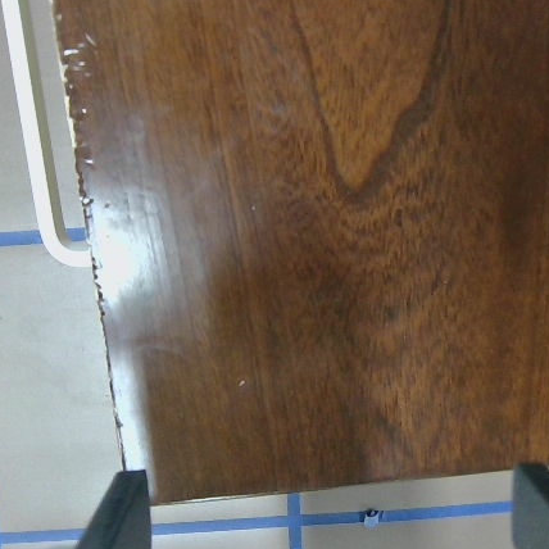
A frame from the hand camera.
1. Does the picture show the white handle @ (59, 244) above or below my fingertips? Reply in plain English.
In the picture, the white handle @ (59, 244) is above the fingertips.
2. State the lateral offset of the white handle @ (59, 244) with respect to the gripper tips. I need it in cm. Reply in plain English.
Best guess: 11.5cm left.
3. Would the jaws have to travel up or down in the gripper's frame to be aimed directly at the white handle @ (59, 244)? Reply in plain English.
Shift up.
